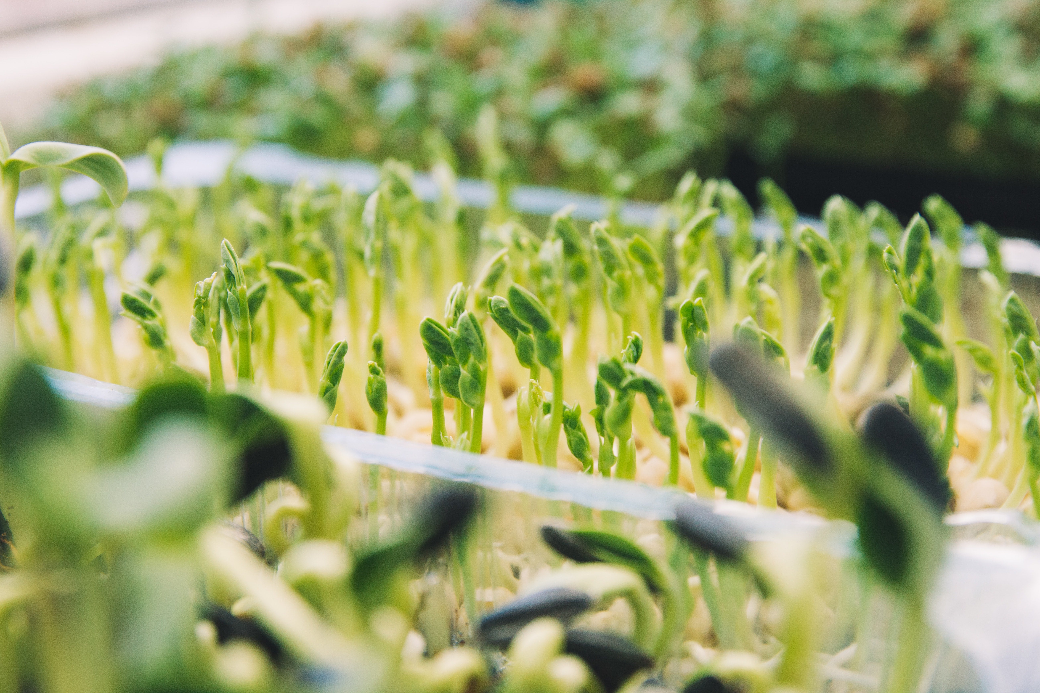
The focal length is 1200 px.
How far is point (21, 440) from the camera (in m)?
0.18
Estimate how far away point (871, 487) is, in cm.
19.0
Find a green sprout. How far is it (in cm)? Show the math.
Location: (546, 359)
Edges: (529, 292), (554, 464)
Span in the image = √((554 − 529)² + (464 − 292)²) = 174 px
Actual span ≈ 4.0 cm
Distance = focal length × actual span / span in the image = 1200 × 4.0 / 174 = 27.6 cm
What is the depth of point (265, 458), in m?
0.21
